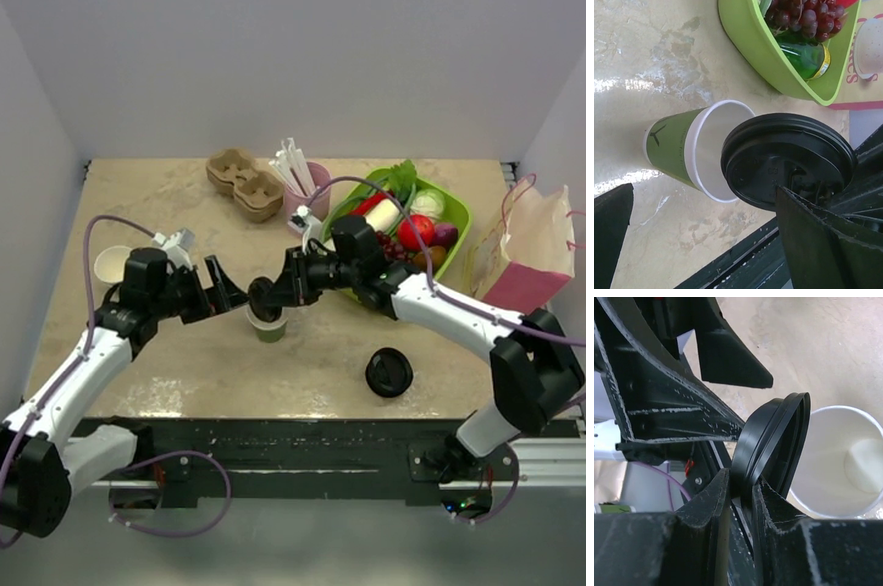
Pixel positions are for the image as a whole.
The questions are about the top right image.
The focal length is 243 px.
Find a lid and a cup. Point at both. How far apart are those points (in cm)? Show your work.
Lid: pixel (786, 161), depth ~ 15.4 cm
Cup: pixel (676, 151), depth ~ 19.5 cm
Offset across the image ~ 7.7 cm
Depth offset = 19.5 - 15.4 = 4.1 cm
Distance = sqrt(offset across the image**2 + depth offset**2) = sqrt(7.7**2 + 4.1**2) = 8.7 cm
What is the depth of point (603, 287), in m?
0.11
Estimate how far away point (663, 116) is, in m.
0.29
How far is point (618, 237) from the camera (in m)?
0.13
